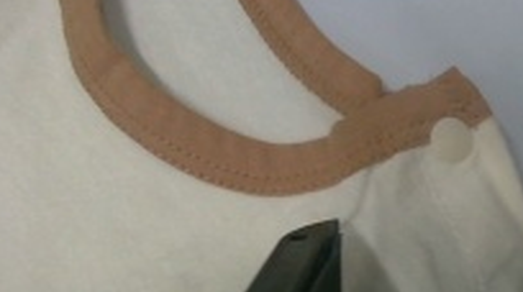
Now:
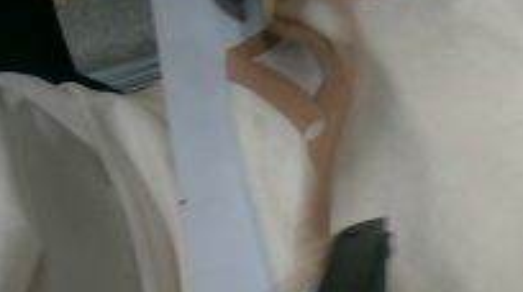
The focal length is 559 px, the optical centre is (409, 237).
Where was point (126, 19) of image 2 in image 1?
out of view
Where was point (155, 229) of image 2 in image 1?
out of view
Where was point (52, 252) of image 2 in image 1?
out of view
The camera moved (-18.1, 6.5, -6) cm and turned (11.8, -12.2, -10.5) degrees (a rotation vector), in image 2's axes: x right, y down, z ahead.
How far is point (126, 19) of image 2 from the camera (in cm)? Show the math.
In image 1: out of view, so can't triangulate
Depth: about 143.3 cm
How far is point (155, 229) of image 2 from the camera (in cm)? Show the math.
In image 1: out of view, so can't triangulate
Depth: about 23.4 cm
